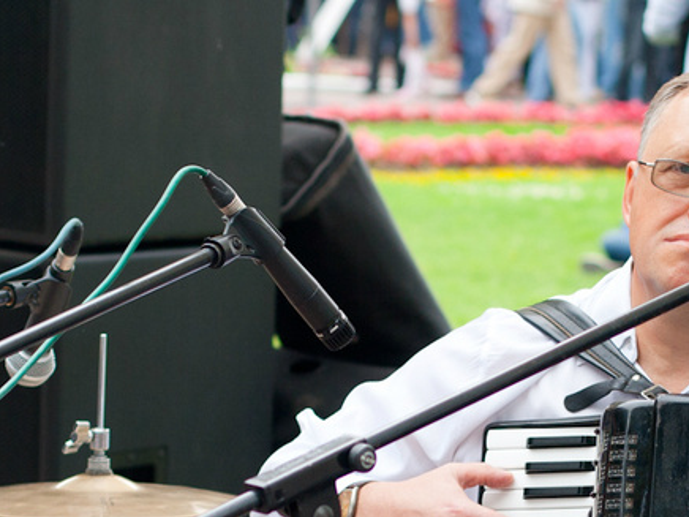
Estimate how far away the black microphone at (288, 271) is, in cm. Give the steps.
Opposite edges: (201, 175), (350, 343)
Actual size across the line of sight: about 31.4 cm
Size in the image = sqrt((350 - 201)^2 + (343 - 175)^2) = 225 px
Focal length: about 3680 px
Distance = focal length * actual size / size in the image = 3680 * 31.4 / 225 = 513.6 cm
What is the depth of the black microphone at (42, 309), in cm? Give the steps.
Opposite edges: (80, 220), (21, 386)
Actual size across the line of sight: about 25.8 cm
Size in the image = sqrt((80 - 21)^2 + (386 - 220)^2) = 176 px
Distance = focal length * actual size / size in the image = 3680 * 25.8 / 176 = 539.5 cm
